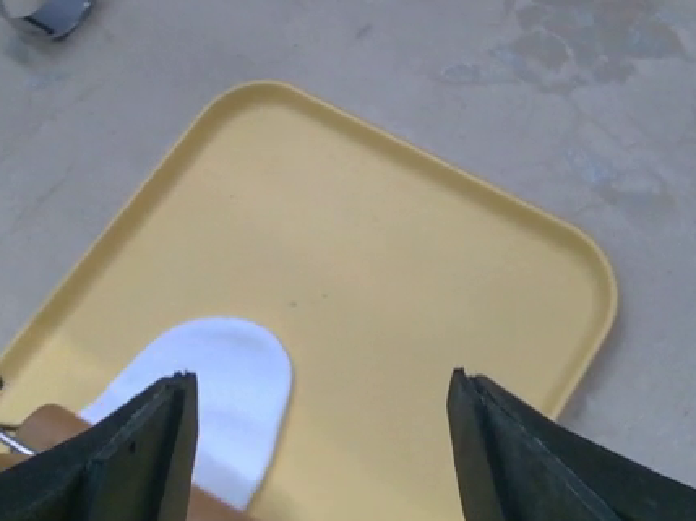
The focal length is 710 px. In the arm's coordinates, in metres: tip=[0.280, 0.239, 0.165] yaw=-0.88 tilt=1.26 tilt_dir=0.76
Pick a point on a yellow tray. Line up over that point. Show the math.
Yellow tray: pixel (299, 226)
Where the gripper would land: (408, 468)
Error right in the picture ≈ -0.048 m
Error up in the picture ≈ 0.112 m
Picture right, in the arm's axes = (cos(yaw), sin(yaw)) = (cos(-0.88), sin(-0.88)) = (0.637, -0.771)
Picture up, in the arm's axes = (-sin(yaw), cos(yaw)) = (0.771, 0.637)
Move = error right · picture right + error up · picture up = -0.048 · (0.637, -0.771) + 0.112 · (0.771, 0.637) = (0.056, 0.108) m
Goal = tip + move = (0.280, 0.239) + (0.056, 0.108) = (0.336, 0.347) m
Distance to move = √(0.056² + 0.108²) = 0.122 m
Lined up before the move (within 0.02 m)? 0.122 ≥ 0.02, so no
